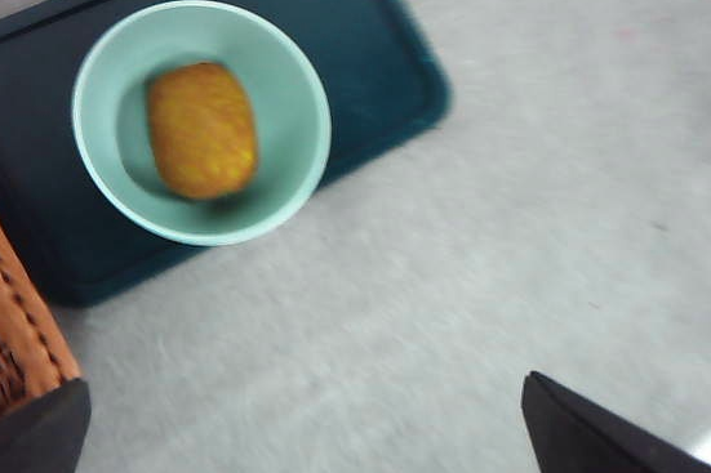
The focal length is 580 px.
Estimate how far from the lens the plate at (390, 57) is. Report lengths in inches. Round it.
15 in

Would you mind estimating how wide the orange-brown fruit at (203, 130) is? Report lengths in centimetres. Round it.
5 cm

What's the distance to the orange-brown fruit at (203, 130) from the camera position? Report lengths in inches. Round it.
12 in

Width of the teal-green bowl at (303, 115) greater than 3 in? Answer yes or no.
Yes

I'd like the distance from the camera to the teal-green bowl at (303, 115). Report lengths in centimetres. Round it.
31 cm

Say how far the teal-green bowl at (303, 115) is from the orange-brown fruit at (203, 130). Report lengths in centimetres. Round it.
5 cm

